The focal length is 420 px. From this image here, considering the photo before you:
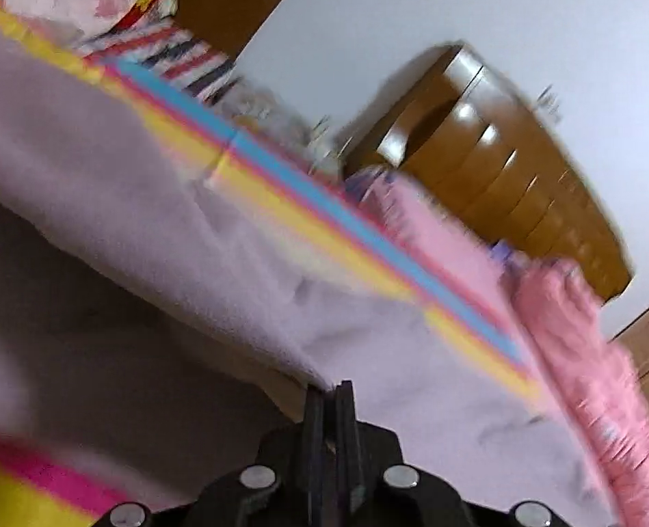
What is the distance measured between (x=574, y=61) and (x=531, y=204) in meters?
0.698

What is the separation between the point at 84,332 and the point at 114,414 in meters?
0.041

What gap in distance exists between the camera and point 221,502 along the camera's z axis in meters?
0.068

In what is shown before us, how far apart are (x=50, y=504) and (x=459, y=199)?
5.573 feet

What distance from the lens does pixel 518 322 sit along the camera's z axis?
51.74 inches

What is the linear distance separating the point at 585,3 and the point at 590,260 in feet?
4.422

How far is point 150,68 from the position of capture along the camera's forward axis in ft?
3.073

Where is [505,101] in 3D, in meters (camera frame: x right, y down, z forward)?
(0.712, -0.654, 1.495)

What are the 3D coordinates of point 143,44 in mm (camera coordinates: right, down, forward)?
(-502, -616, 992)

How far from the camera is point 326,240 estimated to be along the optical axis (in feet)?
1.533

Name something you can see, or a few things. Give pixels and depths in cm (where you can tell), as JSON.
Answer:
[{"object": "lilac pants", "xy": [74, 225]}, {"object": "headboard", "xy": [499, 170], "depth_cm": 161.1}]

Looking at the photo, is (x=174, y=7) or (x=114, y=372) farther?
(x=174, y=7)

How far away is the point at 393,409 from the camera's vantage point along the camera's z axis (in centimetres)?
29.1

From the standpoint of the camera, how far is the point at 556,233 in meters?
1.838

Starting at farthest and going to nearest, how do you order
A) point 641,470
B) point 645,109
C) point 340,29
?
point 645,109, point 340,29, point 641,470

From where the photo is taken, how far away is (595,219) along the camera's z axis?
1.890m

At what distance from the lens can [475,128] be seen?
1.508 m
